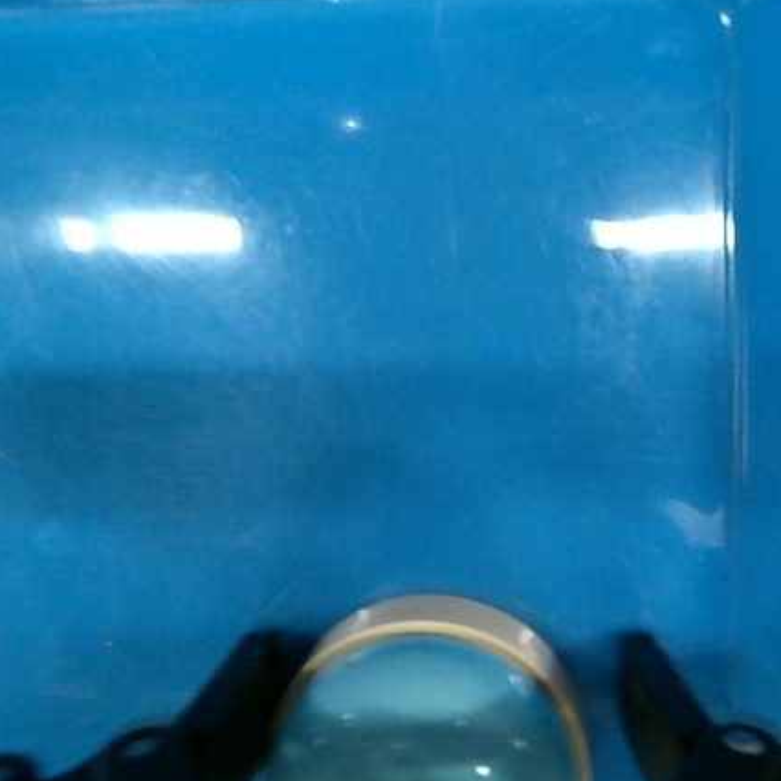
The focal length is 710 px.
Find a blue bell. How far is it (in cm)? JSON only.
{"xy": [429, 703], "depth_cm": 12.1}
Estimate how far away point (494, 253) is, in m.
0.137
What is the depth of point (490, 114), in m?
0.135
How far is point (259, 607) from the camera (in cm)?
14.6
